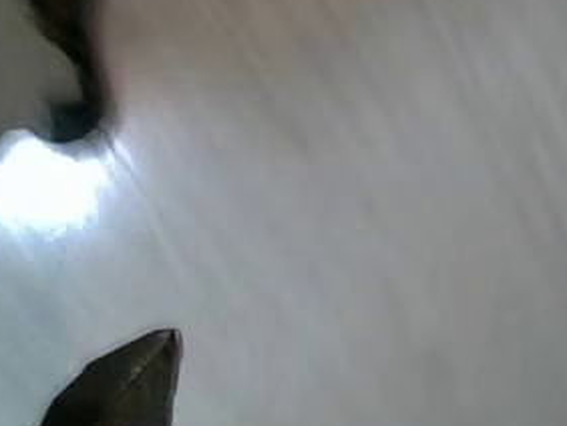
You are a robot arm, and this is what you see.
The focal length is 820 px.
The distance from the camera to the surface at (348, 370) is 26 inches.
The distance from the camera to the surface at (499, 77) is 23 inches.
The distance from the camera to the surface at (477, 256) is 25 inches.
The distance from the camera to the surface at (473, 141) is 24 inches.
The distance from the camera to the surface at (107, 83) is 22 inches.
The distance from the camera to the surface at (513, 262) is 25 inches.
